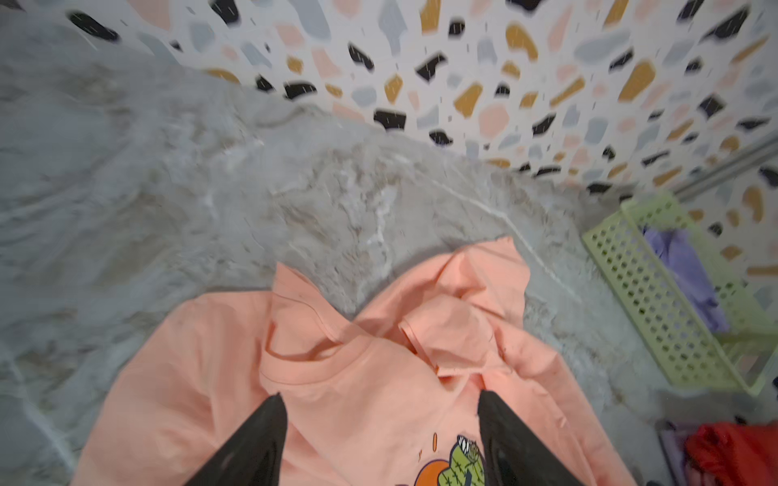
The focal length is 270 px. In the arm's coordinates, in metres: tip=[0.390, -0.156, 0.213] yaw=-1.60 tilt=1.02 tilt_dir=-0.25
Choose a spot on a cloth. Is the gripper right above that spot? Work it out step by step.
Cloth: at (358, 379)
Spot straight below the gripper: (315, 417)
Error right in the picture ≈ 0.035 m
Error up in the picture ≈ 0.027 m
Picture right, in the arm's axes = (cos(yaw), sin(yaw)) = (cos(-1.60), sin(-1.60)) = (-0.029, -1.000)
Picture up, in the arm's axes = (-sin(yaw), cos(yaw)) = (1.000, -0.029)
Move = error right × picture right + error up × picture up = 0.035 × (-0.029, -1.000) + 0.027 × (1.000, -0.029) = (0.026, -0.036) m
New position = tip + move = (0.390, -0.156) + (0.026, -0.036) = (0.416, -0.192) m
Length of the move = √(0.026² + (-0.036)²) = 0.044 m
Lined up (within 0.02 m)? 0.044 ≥ 0.02, so no
